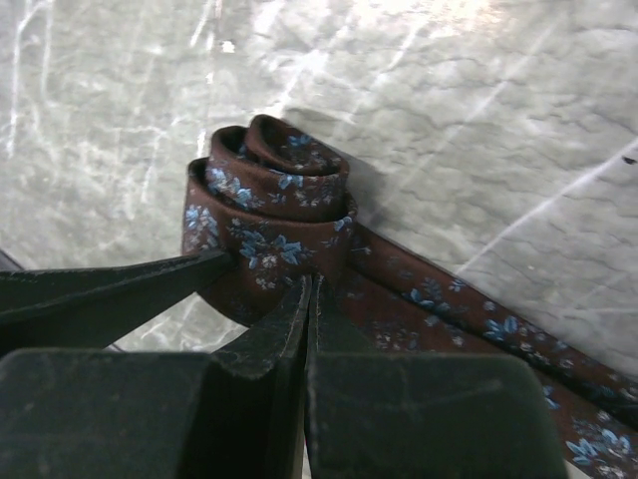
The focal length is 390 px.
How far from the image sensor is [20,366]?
1.31 inches

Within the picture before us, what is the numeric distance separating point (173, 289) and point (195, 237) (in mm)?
23

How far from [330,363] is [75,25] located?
0.270 metres

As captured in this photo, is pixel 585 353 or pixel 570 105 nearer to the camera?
pixel 570 105

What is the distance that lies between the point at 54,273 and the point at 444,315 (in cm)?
13.9

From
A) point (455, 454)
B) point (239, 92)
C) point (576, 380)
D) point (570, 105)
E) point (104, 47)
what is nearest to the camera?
point (455, 454)

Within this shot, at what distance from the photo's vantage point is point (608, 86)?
0.376 ft

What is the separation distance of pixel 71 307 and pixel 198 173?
0.222 feet

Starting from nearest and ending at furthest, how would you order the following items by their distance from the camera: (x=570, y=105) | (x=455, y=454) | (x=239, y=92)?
(x=455, y=454) < (x=570, y=105) < (x=239, y=92)

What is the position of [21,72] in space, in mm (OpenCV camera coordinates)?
(-206, -111, 262)

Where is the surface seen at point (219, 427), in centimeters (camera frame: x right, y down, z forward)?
(-1.2, 2.1, 4.2)

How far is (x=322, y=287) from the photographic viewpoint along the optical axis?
0.131 m

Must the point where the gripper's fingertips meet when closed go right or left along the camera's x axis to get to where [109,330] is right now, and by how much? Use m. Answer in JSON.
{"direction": "left", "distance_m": 0.075}

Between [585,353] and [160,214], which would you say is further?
[160,214]

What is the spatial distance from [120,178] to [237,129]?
0.126m

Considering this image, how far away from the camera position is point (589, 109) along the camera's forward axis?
11.9 centimetres

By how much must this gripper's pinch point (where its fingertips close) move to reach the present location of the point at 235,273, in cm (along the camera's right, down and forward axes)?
(-3.1, -0.4, 0.8)

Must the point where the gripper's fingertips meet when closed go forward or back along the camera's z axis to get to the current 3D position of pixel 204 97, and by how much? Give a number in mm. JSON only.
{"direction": "forward", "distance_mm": 42}

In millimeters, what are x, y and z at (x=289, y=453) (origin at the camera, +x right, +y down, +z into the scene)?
(-7, 42, 76)

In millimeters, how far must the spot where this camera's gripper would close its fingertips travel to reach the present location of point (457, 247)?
59

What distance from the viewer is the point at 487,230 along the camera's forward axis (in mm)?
145

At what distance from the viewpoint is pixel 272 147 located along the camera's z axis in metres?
0.158

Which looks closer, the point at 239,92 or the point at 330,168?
the point at 330,168

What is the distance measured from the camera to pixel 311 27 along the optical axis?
0.153 m

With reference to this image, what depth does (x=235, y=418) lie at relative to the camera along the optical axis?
0.158 ft

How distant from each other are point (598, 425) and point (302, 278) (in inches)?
4.69

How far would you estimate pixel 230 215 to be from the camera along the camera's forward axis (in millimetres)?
145
